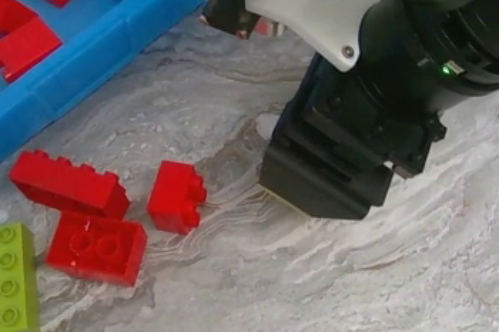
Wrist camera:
(1) Hey, how wide's the small red lego at (93,248)?
A) 2.2 in B) 0.8 in C) 1.4 in
Solution: C) 1.4 in
(2) What depth does the camera see the lime green lego at (2,252) at?
A) 47.2 in B) 92.9 in C) 24.0 in D) 12.2 in
Solution: D) 12.2 in
(3) Work out how long the small red lego at (93,248) is.
A) 8.4 in B) 4.1 in C) 2.0 in D) 1.0 in
Solution: C) 2.0 in
(4) Q: distance between the small red lego at (93,248) and the lime green lego at (2,252)?
A) 1.0 in B) 0.5 in C) 4.3 in D) 2.0 in
Solution: D) 2.0 in
(5) What distance separates the small red lego at (93,248) from the camera?
A) 6.7 in B) 12.2 in
Solution: B) 12.2 in
